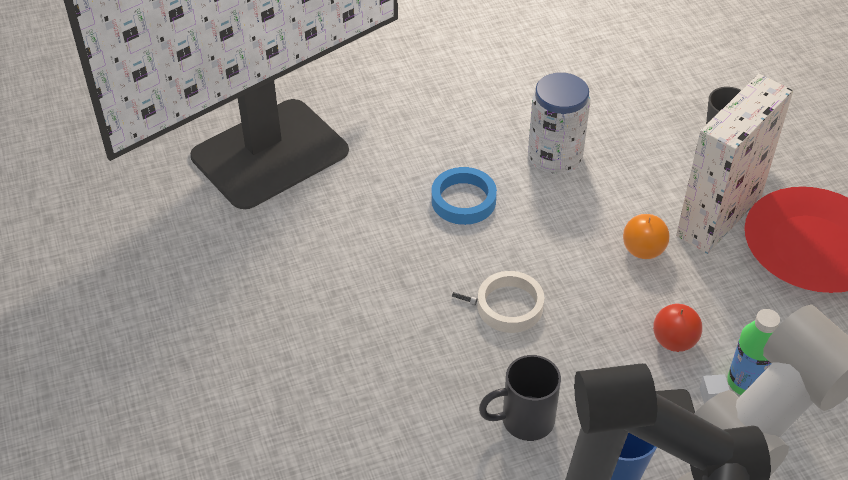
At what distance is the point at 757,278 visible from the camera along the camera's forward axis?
5.987 ft

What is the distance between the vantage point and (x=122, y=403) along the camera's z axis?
5.513ft

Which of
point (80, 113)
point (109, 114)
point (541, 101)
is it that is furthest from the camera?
point (80, 113)

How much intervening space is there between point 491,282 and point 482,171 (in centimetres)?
22.7

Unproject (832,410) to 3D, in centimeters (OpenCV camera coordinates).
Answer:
(55.8, 23.3, 167.1)

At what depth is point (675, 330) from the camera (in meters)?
1.69

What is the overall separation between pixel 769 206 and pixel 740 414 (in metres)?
0.59

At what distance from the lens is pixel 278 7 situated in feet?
5.92

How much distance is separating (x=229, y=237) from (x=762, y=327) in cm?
80.2

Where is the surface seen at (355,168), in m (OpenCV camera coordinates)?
(-0.111, -0.116, 1.978)

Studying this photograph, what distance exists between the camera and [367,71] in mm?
2134

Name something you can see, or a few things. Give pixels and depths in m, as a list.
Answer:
- monitor (211,67): 1.792 m
- mug (524,410): 1.588 m

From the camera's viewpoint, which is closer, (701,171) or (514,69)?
(701,171)

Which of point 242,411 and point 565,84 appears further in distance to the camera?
point 565,84

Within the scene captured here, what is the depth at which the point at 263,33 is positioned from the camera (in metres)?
1.82

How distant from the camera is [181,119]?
5.963 ft

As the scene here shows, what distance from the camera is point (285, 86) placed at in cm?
210.9

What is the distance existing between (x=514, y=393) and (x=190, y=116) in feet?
2.14
